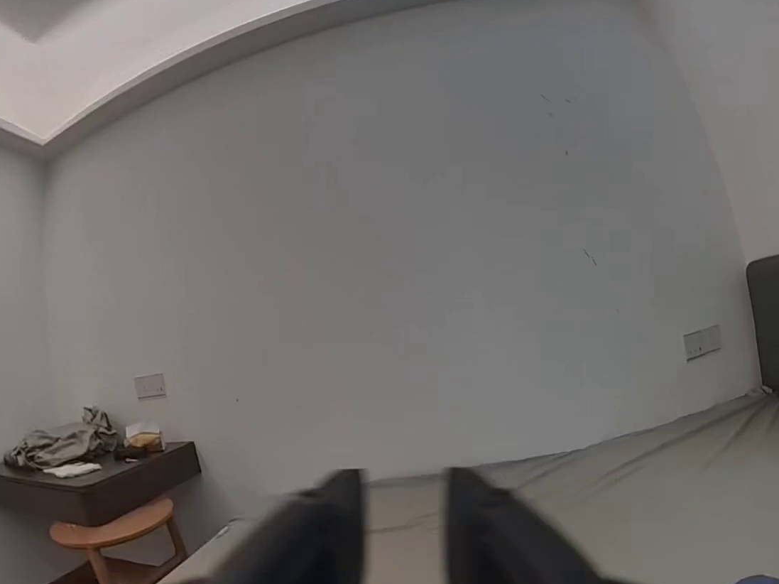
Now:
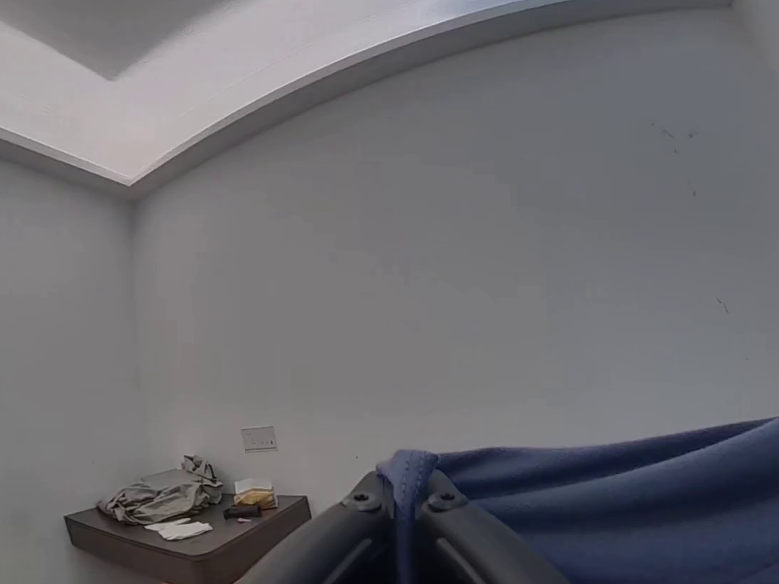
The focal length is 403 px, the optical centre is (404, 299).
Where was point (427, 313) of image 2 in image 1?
[304, 260]
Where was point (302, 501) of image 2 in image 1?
[189, 446]
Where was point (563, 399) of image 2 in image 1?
[430, 344]
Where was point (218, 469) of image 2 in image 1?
[112, 417]
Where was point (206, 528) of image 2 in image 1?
[96, 468]
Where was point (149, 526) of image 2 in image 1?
[47, 470]
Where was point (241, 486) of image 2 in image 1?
[131, 430]
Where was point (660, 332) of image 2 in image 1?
[527, 283]
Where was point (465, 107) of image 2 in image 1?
[354, 71]
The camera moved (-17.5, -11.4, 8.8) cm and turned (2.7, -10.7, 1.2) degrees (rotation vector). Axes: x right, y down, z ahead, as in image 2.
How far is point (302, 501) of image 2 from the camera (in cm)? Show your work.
Match in image 1: (189, 446)
Lens distortion: too large to triangulate
Estimated depth ≈ 142.6 cm
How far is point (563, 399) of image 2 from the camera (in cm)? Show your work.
Match in image 1: (430, 344)
Lens distortion: too large to triangulate
Estimated depth ≈ 121.6 cm
